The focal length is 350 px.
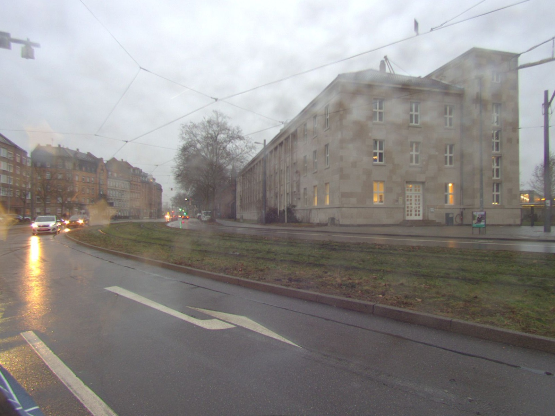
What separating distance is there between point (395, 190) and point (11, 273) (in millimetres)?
27619

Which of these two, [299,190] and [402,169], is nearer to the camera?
[402,169]

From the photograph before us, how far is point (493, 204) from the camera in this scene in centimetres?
3081

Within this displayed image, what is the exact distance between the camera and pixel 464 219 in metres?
31.5

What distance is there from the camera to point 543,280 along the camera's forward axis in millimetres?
6760

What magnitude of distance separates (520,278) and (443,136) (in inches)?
1088

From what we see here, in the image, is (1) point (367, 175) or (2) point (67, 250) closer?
(2) point (67, 250)

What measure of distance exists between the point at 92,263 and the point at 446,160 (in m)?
32.7

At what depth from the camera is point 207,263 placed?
9218 mm

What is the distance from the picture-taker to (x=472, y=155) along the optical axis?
30.7 m

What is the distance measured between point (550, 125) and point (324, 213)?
17.5m

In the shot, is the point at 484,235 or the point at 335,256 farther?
the point at 484,235

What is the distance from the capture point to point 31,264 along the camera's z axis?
33.9 feet

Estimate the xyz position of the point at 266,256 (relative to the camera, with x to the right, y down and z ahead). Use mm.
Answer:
(-363, 1526, 11243)

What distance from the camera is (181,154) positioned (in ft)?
193

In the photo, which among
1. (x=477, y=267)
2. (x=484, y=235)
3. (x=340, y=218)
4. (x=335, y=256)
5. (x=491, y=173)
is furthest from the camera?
(x=491, y=173)

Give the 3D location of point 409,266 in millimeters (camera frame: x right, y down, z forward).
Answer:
(3313, 1435, 8677)

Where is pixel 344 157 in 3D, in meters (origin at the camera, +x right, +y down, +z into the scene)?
(5.69, -4.12, 29.17)

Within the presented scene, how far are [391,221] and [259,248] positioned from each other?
63.8ft

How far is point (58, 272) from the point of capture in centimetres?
888

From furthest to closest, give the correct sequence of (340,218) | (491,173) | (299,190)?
1. (299,190)
2. (491,173)
3. (340,218)

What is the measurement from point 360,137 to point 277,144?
22379 mm

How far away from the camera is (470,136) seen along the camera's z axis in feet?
102
